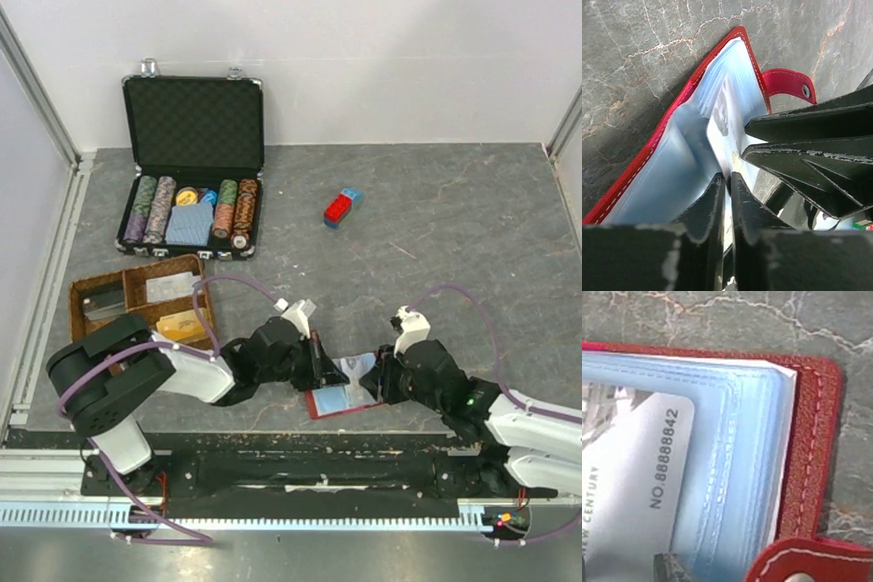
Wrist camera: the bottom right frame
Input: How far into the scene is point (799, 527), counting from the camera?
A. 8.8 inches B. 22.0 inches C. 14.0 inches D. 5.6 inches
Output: D. 5.6 inches
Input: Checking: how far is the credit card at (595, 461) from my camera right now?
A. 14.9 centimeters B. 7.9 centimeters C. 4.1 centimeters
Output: A. 14.9 centimeters
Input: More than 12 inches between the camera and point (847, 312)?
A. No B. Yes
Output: A. No
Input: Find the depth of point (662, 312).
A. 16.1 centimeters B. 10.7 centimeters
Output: A. 16.1 centimeters
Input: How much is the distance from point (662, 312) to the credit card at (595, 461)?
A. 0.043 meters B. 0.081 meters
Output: A. 0.043 meters
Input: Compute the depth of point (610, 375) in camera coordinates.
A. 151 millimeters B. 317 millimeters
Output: A. 151 millimeters
